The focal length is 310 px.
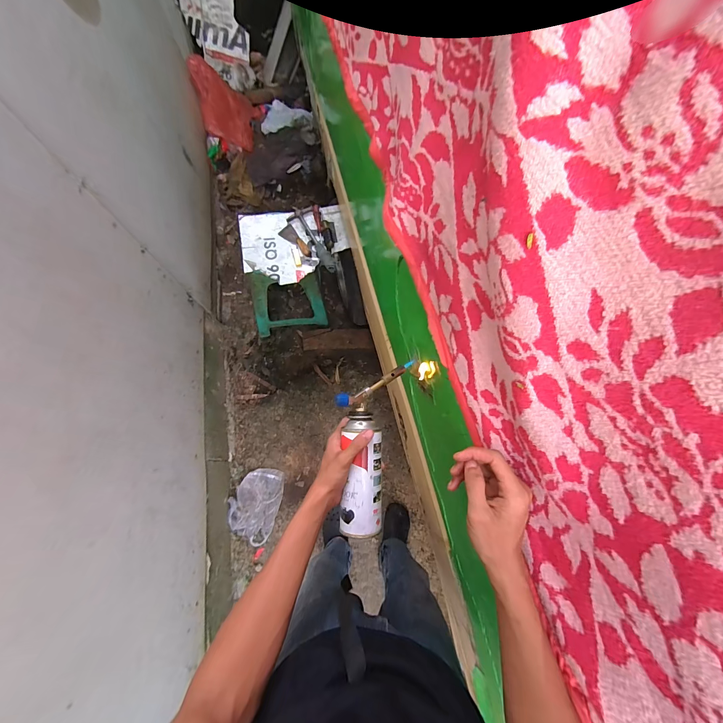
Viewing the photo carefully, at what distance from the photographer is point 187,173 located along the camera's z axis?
1206 millimetres

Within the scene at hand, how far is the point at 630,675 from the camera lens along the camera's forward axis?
10.19 inches

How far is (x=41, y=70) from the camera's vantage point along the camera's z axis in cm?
59.9

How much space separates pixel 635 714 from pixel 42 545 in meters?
0.802

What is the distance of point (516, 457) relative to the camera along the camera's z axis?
360mm

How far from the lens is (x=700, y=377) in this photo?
0.612ft

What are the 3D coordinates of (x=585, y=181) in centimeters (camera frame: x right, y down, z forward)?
(15.7, -12.6, 21.7)

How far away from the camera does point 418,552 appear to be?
123.4 centimetres

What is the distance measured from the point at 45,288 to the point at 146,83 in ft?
2.880

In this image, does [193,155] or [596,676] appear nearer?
[596,676]

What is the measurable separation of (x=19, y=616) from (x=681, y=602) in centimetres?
79.9

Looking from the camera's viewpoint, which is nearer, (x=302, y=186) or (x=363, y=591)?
(x=363, y=591)

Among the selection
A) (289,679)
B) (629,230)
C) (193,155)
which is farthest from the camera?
(193,155)

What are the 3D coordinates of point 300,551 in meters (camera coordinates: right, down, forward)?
(-0.082, 0.255, 0.415)

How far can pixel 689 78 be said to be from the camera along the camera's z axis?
0.529ft

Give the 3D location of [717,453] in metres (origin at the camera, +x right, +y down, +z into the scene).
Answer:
(0.212, 0.055, 0.184)

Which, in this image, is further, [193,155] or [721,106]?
[193,155]

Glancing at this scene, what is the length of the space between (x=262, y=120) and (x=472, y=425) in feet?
5.876

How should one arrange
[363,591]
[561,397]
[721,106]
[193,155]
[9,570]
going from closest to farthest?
[721,106] → [561,397] → [9,570] → [363,591] → [193,155]

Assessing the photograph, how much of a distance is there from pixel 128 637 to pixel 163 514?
0.796 ft

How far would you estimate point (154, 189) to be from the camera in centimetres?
96.0

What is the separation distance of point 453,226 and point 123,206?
0.887 m

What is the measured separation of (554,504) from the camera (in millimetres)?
321
